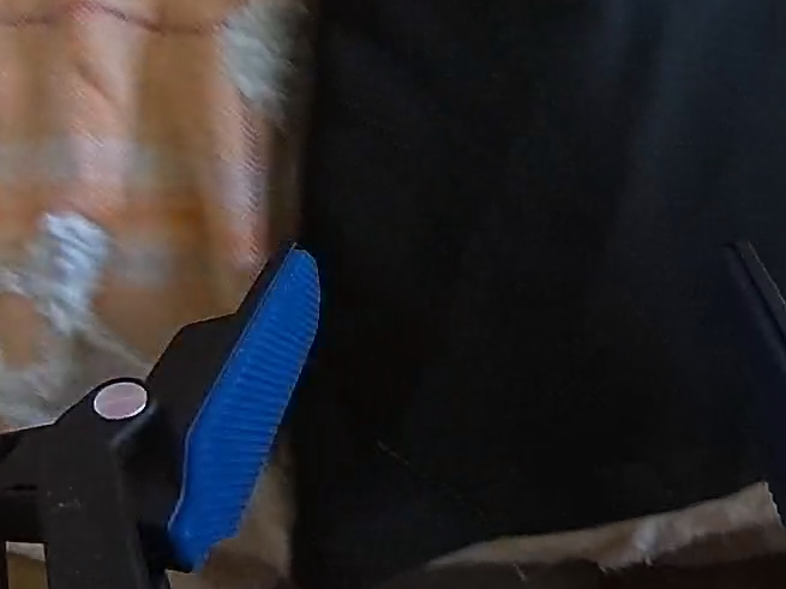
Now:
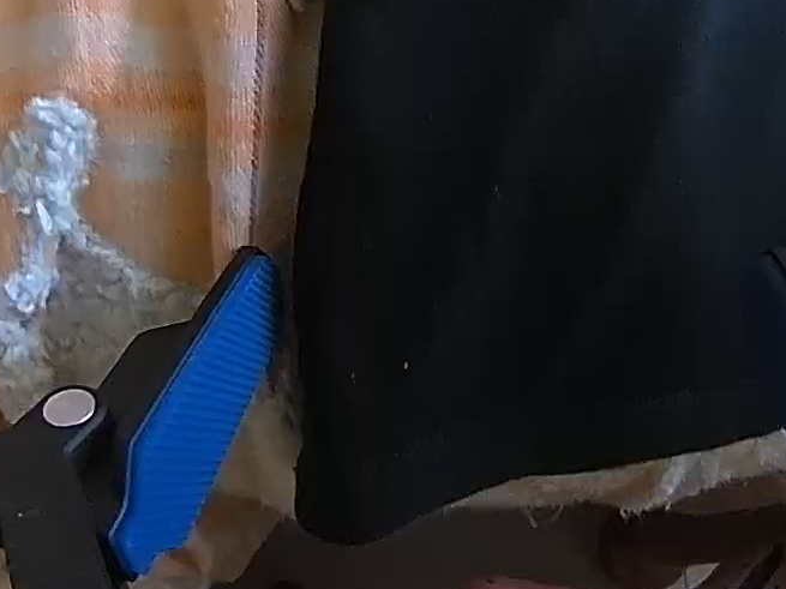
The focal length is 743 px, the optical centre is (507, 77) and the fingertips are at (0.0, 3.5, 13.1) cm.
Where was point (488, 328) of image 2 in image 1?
[459, 409]
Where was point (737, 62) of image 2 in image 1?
[684, 163]
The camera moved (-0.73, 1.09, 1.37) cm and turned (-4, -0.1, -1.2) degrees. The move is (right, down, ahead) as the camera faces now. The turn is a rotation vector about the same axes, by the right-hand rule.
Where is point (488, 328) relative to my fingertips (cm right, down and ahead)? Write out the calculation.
Same point in image 1: (459, 409)
Lens distortion: too large to triangulate
Depth by eye ≈ 11.5 cm
Right of the camera ≈ -0.3 cm
Down from the camera ≈ 4.1 cm
Offset = (right, down, depth) − fingertips = (-0.3, 4.1, 11.5) − (0.0, 3.5, 13.1) = (-0.3, 0.6, -1.6) cm
Between the fingers? yes
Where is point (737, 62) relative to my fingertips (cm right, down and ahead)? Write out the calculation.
Same point in image 1: (684, 163)
Lens distortion: small
Corrected for the turn = (684, 163) rotated by (4, 0.1, 1.2) degrees = (683, 114)
Disparity in x = 683 − 737 = -54 px
Pixels from centre = 683 − 507 = 176 px
Depth = (focal length × move right − pixels from centre × move ahead) ÷ disparity = (743 × (-0.73) − 176 × 1.37) ÷ (-54) = (-542.39 − 241.12) ÷ (-54) = -783.51 ÷ (-54) = 14.5 cm
Right of the camera ≈ 4.7 cm
Down from the camera ≈ -0.3 cm
Offset = (right, down, depth) − fingertips = (4.7, -0.3, 14.5) − (0.0, 3.5, 13.1) = (4.7, -3.8, 1.4) cm
Between the fingers? no
